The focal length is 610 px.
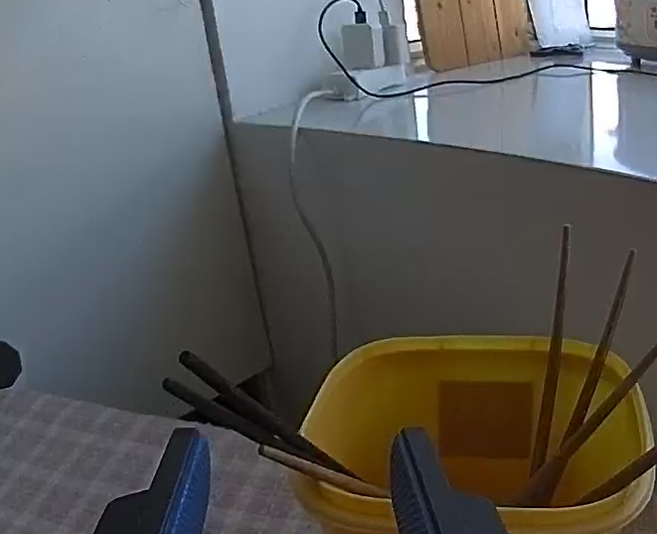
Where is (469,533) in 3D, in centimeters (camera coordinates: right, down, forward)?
(2.1, 3.9, 8.4)

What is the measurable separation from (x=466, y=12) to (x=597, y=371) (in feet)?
2.32

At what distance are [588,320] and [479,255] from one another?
0.10 meters

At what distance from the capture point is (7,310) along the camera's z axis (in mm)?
527

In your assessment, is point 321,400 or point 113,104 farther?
point 113,104

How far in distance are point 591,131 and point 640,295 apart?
0.496 feet

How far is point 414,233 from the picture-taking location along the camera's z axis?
0.49m

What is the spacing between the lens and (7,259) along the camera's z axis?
517mm

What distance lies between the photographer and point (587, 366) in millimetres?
264

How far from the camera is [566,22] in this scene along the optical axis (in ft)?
3.16

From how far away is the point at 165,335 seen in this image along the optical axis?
0.66m

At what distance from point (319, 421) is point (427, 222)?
259 mm

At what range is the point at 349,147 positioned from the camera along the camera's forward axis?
0.52 metres

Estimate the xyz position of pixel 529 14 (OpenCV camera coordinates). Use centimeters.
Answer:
(34.0, -42.5, 93.0)

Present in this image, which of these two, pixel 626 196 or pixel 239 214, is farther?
pixel 239 214

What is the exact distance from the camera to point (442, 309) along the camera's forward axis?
1.638 ft

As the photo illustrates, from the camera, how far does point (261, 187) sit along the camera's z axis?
2.094 feet

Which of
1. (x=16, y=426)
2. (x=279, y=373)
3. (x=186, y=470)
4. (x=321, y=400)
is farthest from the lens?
(x=279, y=373)

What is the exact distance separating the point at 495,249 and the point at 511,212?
0.112 ft

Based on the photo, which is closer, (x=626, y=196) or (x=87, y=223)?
(x=626, y=196)

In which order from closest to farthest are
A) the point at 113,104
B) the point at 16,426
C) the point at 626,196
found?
the point at 626,196 → the point at 16,426 → the point at 113,104

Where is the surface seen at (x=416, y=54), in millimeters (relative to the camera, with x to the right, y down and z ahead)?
(123, -293, 804)

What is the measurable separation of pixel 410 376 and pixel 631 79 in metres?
0.57
